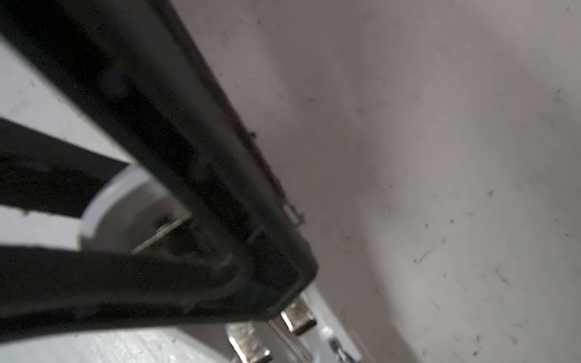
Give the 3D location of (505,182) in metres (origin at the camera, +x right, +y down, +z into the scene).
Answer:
(0.061, 0.000, 0.119)

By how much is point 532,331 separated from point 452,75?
7.3cm

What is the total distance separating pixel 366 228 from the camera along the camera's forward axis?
12.4 centimetres

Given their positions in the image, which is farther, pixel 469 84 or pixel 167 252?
pixel 469 84

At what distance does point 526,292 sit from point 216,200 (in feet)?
0.297

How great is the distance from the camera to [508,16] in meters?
0.132

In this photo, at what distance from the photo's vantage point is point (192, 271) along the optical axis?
2.97 inches

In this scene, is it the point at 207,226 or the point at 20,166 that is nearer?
the point at 207,226

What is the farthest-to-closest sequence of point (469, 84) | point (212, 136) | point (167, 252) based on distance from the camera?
point (469, 84)
point (167, 252)
point (212, 136)

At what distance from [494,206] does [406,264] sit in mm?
29

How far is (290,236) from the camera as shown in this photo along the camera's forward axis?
0.240ft

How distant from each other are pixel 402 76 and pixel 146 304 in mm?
94

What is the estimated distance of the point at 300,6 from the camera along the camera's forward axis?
0.146 metres

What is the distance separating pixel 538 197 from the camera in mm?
116

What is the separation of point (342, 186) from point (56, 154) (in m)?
0.068

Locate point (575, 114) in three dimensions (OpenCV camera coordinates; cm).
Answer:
(8.3, -1.9, 12.0)

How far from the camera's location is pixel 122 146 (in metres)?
0.054

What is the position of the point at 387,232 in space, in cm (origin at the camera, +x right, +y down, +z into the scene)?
(2.8, 1.3, 12.3)

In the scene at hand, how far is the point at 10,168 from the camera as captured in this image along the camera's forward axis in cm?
8.6

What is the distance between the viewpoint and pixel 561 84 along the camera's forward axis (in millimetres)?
123

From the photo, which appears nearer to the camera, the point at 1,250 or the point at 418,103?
the point at 1,250

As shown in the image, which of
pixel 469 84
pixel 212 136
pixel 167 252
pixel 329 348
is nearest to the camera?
pixel 212 136

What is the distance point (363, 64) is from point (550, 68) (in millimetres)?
56
